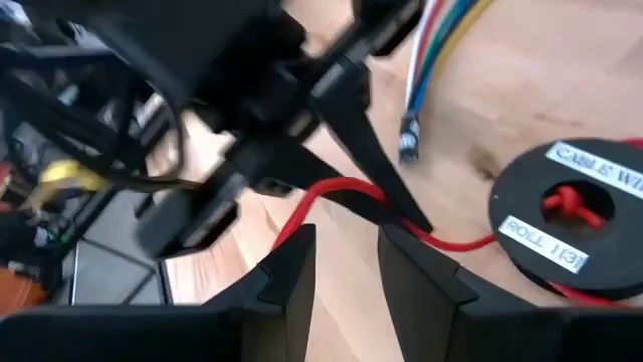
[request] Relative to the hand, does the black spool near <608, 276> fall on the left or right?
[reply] right
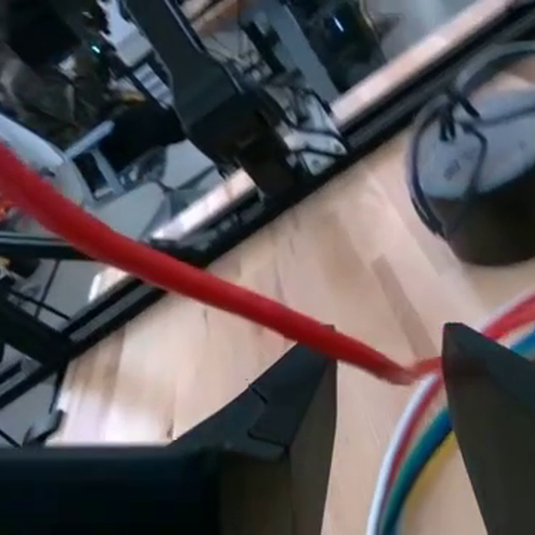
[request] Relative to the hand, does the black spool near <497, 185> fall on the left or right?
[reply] right
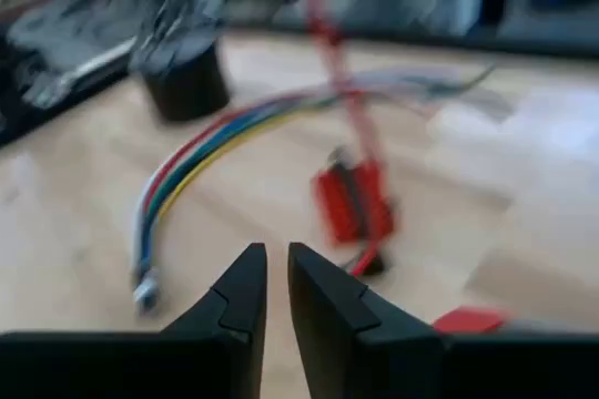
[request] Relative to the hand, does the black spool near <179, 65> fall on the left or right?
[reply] left
